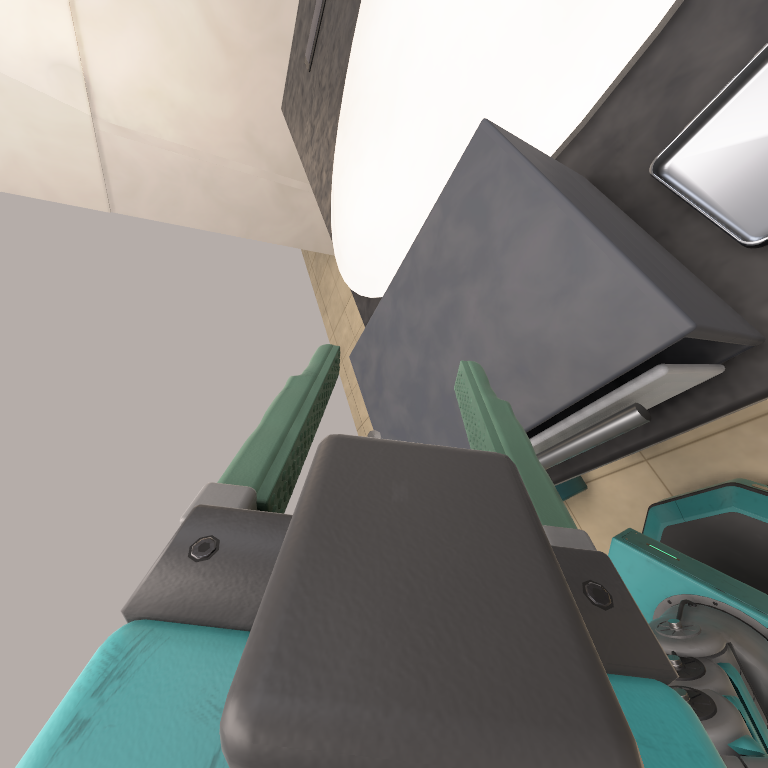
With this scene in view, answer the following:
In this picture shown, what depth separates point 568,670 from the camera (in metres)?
0.027

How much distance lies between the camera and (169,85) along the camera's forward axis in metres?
1.580

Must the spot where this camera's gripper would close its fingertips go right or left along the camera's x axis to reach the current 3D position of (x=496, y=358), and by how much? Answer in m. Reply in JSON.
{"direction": "right", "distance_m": 0.095}

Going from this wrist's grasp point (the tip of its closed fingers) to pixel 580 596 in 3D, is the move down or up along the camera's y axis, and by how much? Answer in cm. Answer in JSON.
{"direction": "down", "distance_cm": 4.5}

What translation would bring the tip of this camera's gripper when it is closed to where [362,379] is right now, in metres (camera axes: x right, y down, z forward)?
(-0.042, 0.002, 0.343)

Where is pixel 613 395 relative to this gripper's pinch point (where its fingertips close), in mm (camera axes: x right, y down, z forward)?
(161, 17, 67)

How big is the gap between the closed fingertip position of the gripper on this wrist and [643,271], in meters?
0.168

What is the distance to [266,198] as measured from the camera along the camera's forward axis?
2.162m

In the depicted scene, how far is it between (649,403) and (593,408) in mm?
98

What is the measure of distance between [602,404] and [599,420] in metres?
0.055

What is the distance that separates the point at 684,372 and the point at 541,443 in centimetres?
11.4

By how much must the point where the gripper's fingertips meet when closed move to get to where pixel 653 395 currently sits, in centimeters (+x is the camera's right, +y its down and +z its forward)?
(21.6, 1.8, 9.8)

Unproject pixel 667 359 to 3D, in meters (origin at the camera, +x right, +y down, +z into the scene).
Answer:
(0.285, -0.025, 0.322)

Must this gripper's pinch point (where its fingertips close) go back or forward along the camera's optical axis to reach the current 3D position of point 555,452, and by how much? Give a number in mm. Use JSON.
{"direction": "forward", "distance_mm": 120}

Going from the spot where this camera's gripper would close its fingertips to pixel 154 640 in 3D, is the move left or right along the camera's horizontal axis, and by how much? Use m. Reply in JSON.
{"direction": "left", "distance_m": 0.038}

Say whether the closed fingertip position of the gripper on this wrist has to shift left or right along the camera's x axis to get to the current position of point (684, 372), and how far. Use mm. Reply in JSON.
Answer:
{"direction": "right", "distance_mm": 206}

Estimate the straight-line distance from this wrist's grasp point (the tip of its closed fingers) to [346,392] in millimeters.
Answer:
2662

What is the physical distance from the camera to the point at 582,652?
28 millimetres

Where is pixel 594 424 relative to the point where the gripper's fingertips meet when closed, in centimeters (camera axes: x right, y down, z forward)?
(16.6, 4.2, 9.6)

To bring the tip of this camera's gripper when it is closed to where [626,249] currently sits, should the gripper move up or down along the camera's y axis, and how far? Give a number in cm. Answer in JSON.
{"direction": "up", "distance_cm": 8.3}
